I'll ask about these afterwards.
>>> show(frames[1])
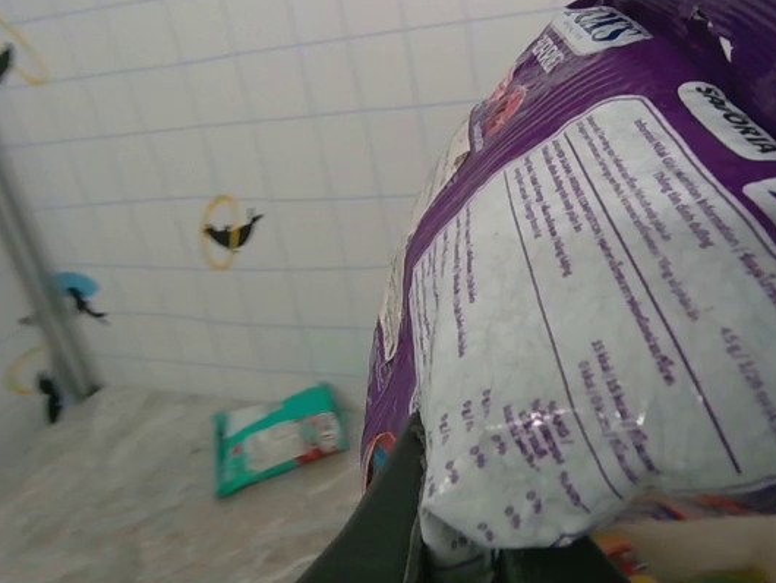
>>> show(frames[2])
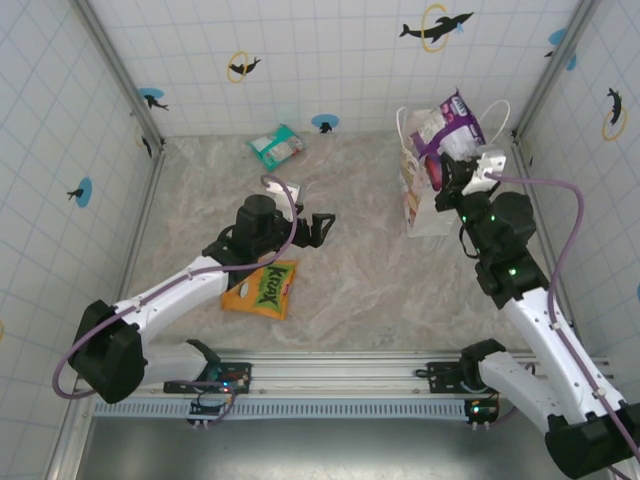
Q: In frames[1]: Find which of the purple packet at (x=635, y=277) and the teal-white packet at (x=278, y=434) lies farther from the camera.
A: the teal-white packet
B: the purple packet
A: A
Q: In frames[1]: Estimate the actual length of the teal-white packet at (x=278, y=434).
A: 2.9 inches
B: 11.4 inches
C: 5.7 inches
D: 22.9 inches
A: C
